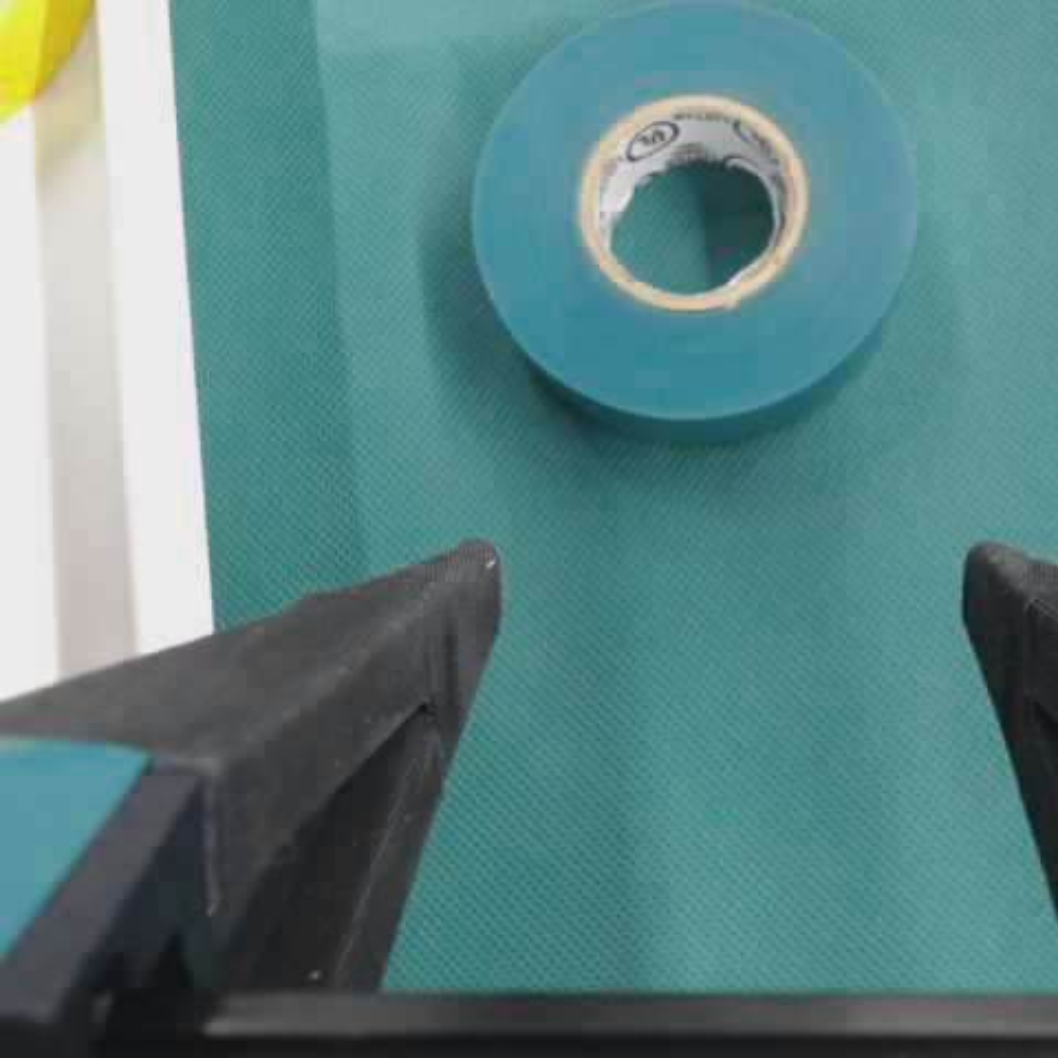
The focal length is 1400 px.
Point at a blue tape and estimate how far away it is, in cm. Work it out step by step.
Position in the image: (664, 373)
Edges: (514, 93), (869, 334)
Apparent size = √((869 - 514)² + (334 - 93)²) = 429 px
True size ≈ 7.2 cm
Distance from the camera = focal length · true size / apparent size = 1400 · 7.2 / 429 = 23.5 cm
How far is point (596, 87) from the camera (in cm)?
23.2
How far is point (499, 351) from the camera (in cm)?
24.3
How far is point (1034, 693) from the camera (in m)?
0.14
